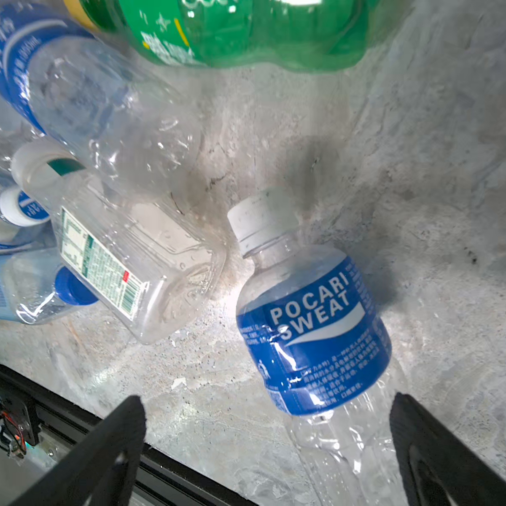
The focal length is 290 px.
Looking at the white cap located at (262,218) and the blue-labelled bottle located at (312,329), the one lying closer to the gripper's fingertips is the blue-labelled bottle.
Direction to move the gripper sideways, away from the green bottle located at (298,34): left.
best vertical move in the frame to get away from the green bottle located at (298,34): down
